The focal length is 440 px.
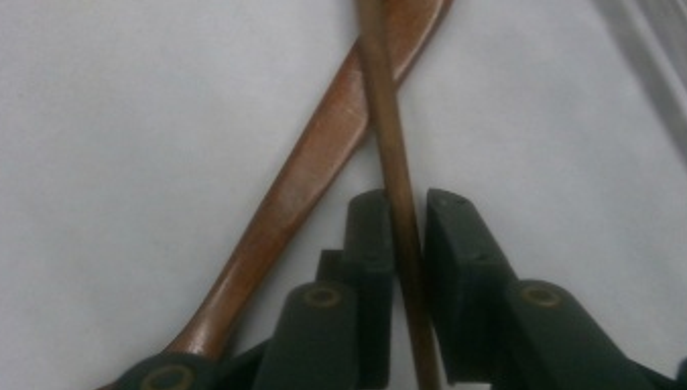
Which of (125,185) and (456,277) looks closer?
(456,277)

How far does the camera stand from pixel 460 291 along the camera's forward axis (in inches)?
2.74

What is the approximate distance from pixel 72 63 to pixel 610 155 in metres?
0.14

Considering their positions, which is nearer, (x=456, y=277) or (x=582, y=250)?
(x=456, y=277)

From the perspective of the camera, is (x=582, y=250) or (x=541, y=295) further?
(x=582, y=250)

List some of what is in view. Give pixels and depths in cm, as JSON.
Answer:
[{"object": "thin wooden chopstick", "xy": [375, 43], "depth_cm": 10.4}, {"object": "brown wooden spoon", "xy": [326, 145], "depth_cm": 10.4}]

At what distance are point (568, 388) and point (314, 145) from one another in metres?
0.07

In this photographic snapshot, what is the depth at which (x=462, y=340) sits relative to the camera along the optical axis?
0.235 ft

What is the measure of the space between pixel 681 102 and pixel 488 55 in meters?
0.05

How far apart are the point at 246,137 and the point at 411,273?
0.05 meters

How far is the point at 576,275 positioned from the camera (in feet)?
0.36

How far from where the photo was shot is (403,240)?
0.297 feet

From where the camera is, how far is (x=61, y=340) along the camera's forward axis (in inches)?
4.33

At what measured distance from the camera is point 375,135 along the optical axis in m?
0.11

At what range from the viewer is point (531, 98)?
0.11m

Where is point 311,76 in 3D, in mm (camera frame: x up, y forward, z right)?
(30, 111, -8)

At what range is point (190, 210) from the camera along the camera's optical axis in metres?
0.11

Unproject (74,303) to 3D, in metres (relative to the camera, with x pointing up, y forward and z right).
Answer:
(-0.026, 0.110, -0.065)
